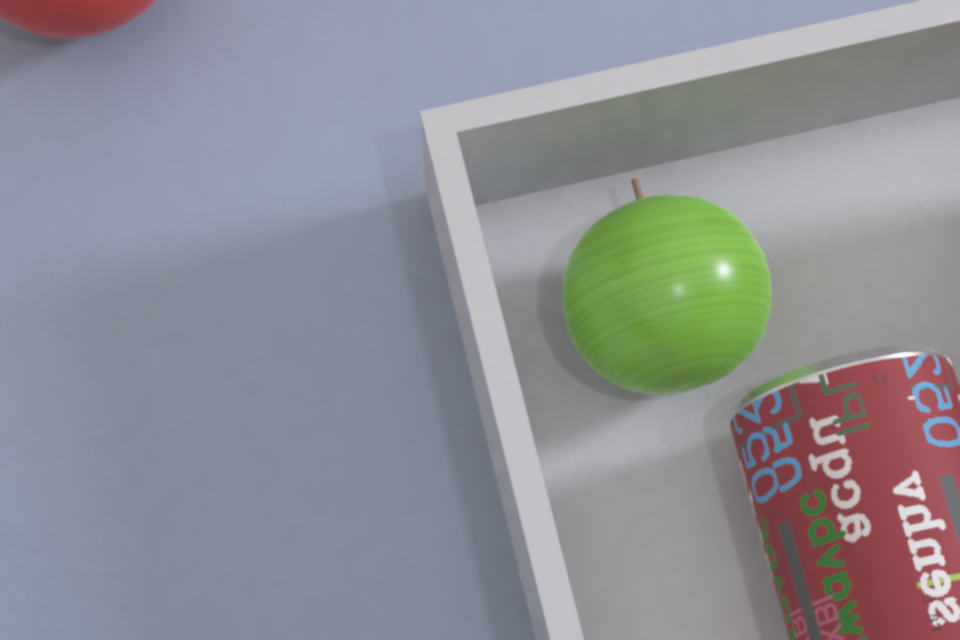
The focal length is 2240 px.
(1) How far off is the point at 18,200 from whoever took this picture, in inches?
Solution: 31.1 inches
(2) Camera-to-point at 811,436 range, in inches?
Solution: 27.2 inches
(3) How far from the camera would you say the point at 887,59 is, in inches?
Solution: 29.4 inches
(4) In this picture, how far from the camera is the point at 574,225, in inches?
Solution: 30.9 inches
(5) Depth reading at the point at 719,104, in inches?
Solution: 29.5 inches
(6) Can you tell how far the point at 126,462 is from the camera, in inches?
Solution: 30.0 inches
